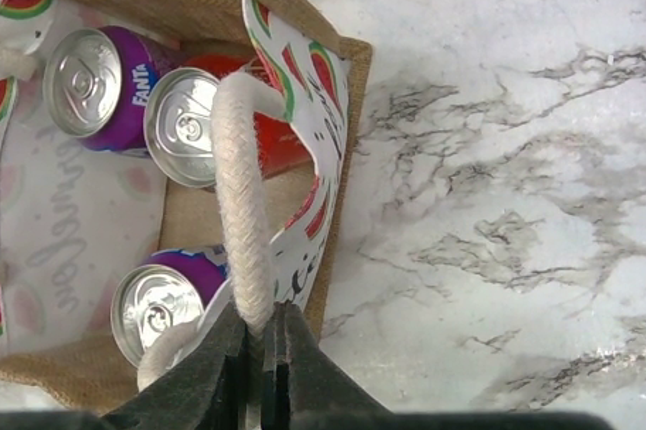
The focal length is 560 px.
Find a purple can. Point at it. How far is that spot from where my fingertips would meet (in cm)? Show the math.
Where the fingertips would meet: pixel (261, 313), depth ≈ 14.9 cm
Purple can: pixel (104, 71), depth ≈ 27.3 cm
Ahead = object depth - fingertip depth = 27.3 - 14.9 = 12.4 cm
Right of the fingertips ≈ -8.3 cm
Down from the fingertips ≈ -10.3 cm
Distance = sqrt(ahead^2 + right^2 + down^2) = sqrt(12.4^2 + (-8.3)^2 + (-10.3)^2) = 18.1 cm
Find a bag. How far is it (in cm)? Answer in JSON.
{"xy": [47, 219], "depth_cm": 32.2}
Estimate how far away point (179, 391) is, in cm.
8.7
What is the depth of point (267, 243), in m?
0.127
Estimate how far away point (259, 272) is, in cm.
12.6
